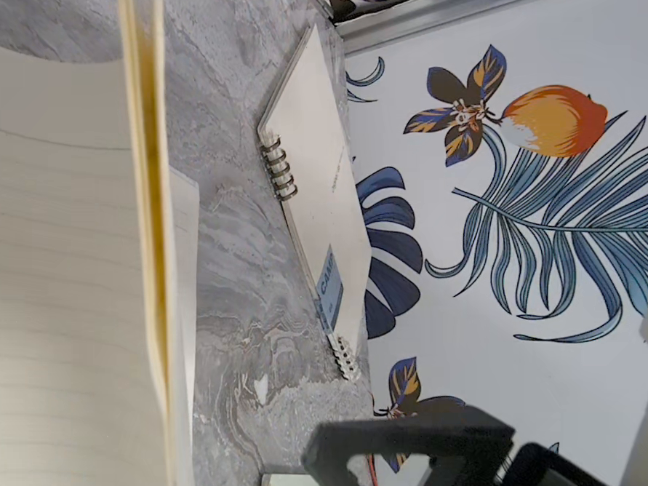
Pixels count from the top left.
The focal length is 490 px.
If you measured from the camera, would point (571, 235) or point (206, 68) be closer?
point (206, 68)

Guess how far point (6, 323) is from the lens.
137 millimeters

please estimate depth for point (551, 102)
624 millimeters

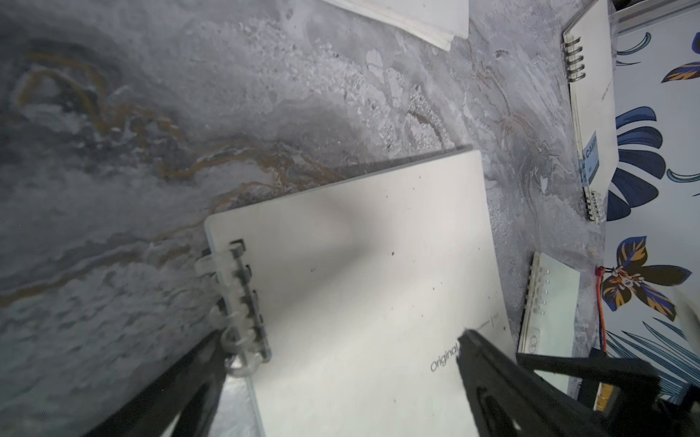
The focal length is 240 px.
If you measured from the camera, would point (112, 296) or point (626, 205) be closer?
point (112, 296)

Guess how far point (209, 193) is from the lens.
91 millimeters

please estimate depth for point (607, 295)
478 millimeters

